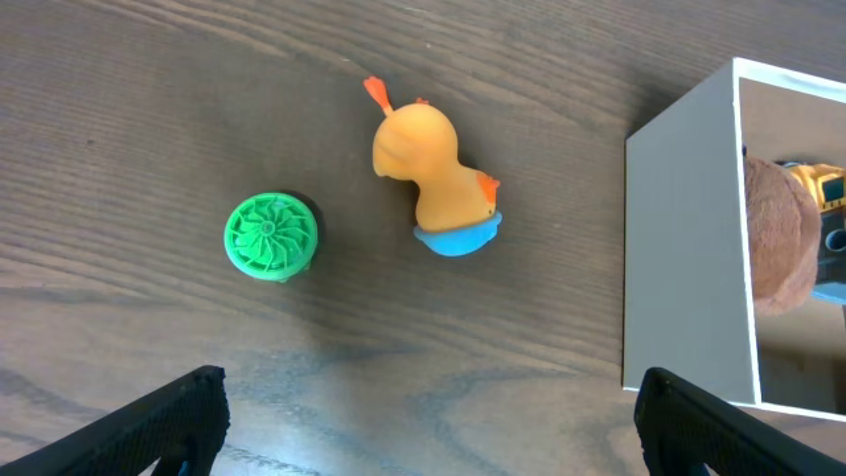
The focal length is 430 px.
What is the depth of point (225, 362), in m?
0.249
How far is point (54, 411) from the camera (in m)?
0.229
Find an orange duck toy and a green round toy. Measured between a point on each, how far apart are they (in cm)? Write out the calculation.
Orange duck toy: at (415, 143), depth ≈ 25.1 cm
Green round toy: at (271, 225), depth ≈ 24.5 cm
Gap across the image ≈ 9.5 cm
Depth gap = 25.1 - 24.5 = 0.6 cm
Straight-line distance = sqrt(gap across the image^2 + depth gap^2) = sqrt(9.5^2 + 0.6^2) = 9.5 cm
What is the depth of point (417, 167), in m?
0.254
